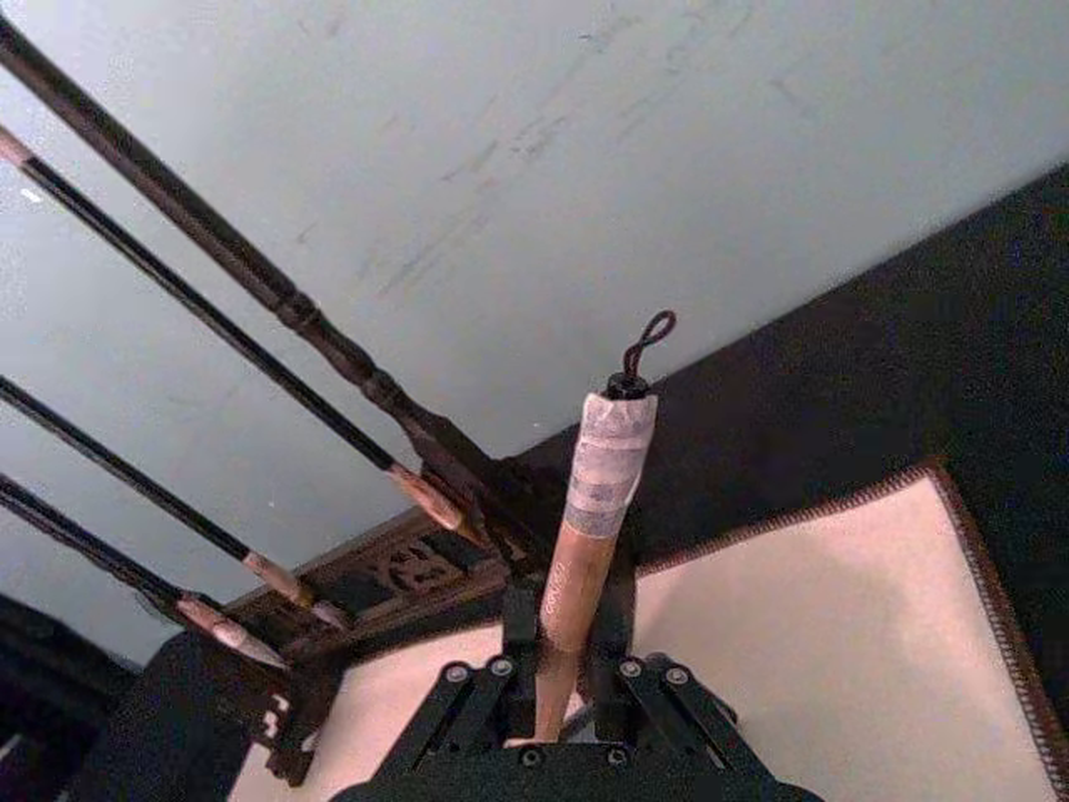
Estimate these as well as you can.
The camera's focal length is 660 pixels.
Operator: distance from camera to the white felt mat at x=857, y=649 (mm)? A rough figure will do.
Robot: 225 mm
